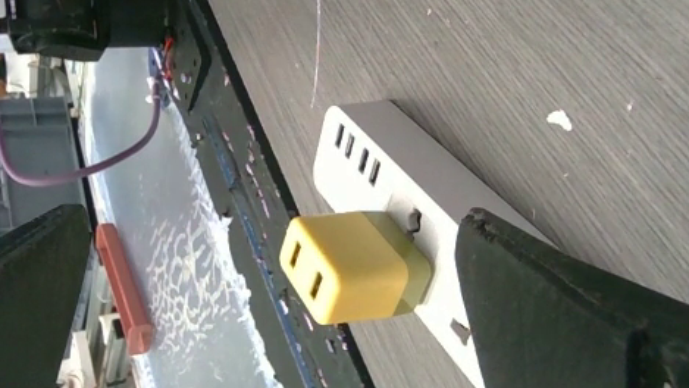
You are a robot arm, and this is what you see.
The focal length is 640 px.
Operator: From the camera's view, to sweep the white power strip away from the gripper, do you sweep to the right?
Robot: yes
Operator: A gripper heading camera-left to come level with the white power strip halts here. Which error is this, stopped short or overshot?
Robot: overshot
